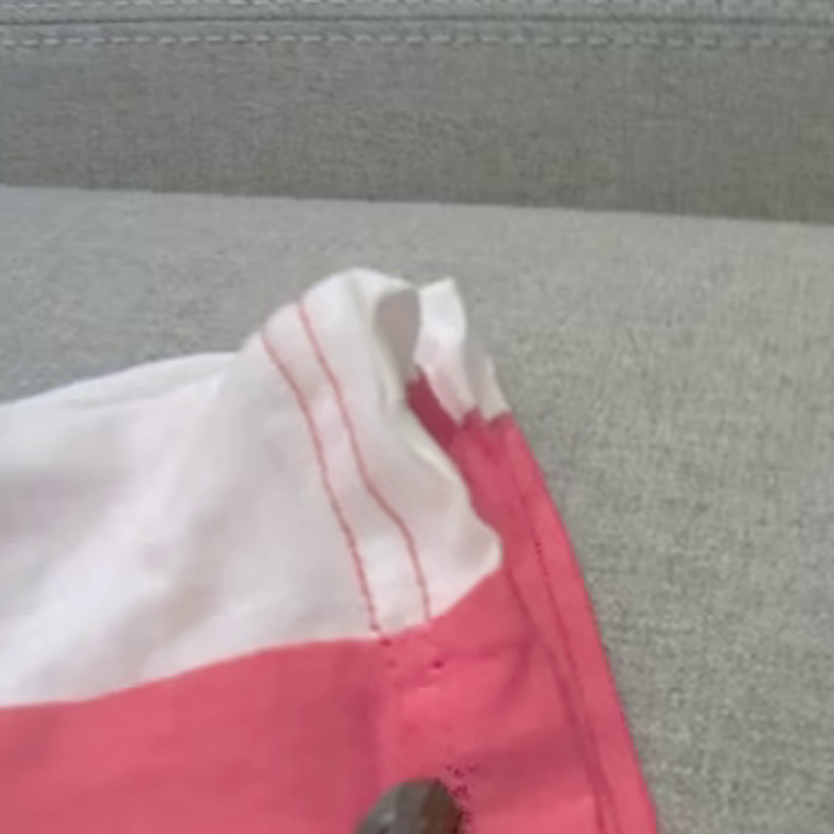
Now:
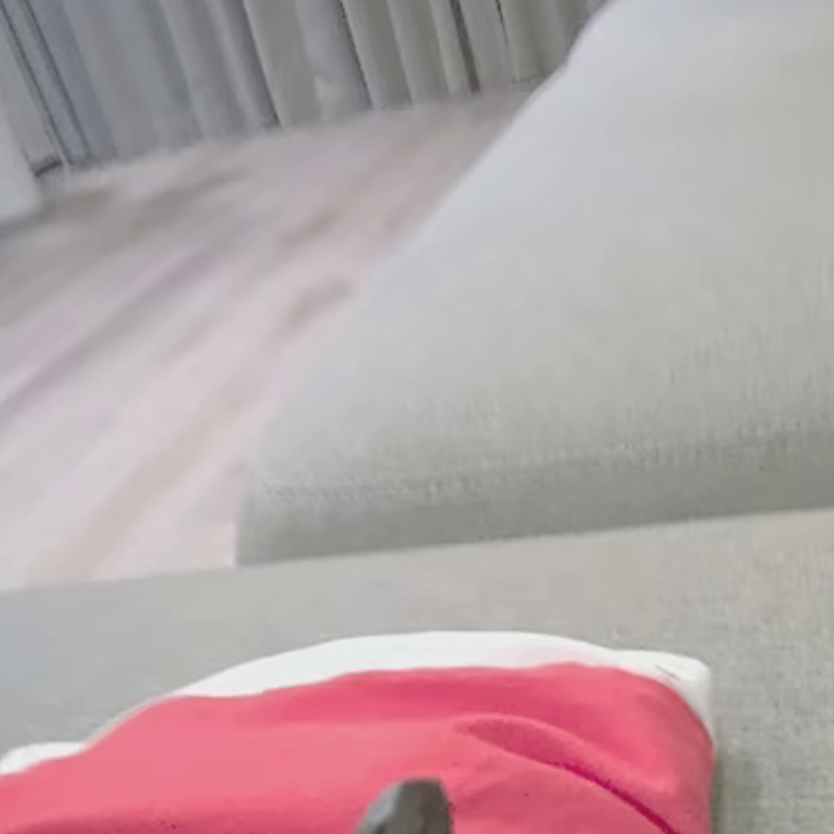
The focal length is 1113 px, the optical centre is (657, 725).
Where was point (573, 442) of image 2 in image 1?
out of view
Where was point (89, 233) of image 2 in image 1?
out of view
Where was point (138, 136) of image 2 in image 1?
out of view
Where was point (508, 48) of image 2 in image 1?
out of view
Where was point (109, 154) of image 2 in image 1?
out of view
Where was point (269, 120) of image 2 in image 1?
out of view
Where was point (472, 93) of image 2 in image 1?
out of view
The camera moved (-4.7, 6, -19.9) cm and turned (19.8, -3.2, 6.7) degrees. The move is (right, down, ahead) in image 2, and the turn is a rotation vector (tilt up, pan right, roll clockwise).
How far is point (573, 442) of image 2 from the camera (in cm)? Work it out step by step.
Match in image 1: out of view, so can't triangulate
Depth by eye ≈ 52.2 cm
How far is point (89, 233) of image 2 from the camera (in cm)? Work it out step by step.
Match in image 1: out of view, so can't triangulate
Depth by eye ≈ 272.0 cm
